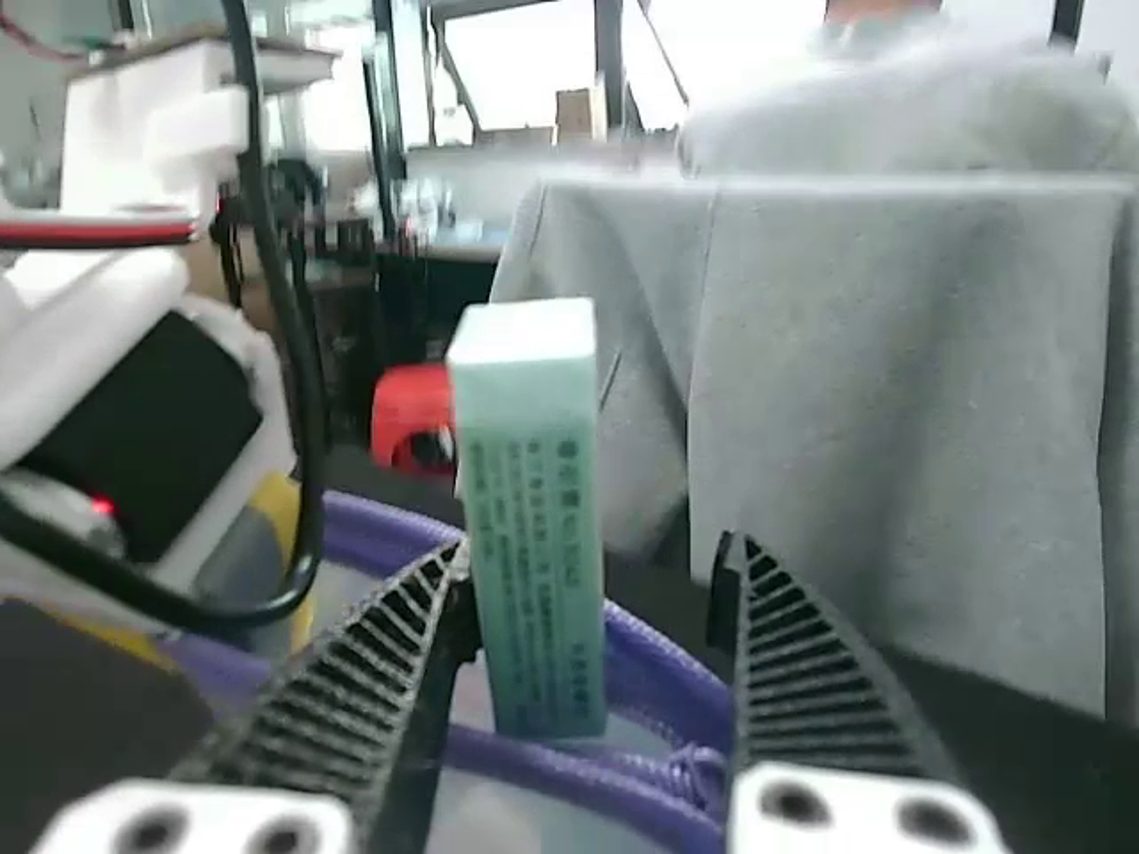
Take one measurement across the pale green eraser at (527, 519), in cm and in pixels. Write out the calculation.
Actual size: about 1.8 cm
Opposite edges: (468, 522), (596, 517)
Apparent size = sqrt((596 - 468)^2 + (522 - 517)^2) = 128 px
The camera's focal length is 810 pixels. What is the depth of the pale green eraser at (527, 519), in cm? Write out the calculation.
Depth = focal length * actual size / apparent size = 810 * 1.8 / 128 = 11.4 cm
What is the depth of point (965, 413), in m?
0.493
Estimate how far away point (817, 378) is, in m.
0.523
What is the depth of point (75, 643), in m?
0.461
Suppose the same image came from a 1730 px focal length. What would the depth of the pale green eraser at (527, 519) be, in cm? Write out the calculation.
Depth = focal length * actual size / apparent size = 1730 * 1.8 / 128 = 24.3 cm
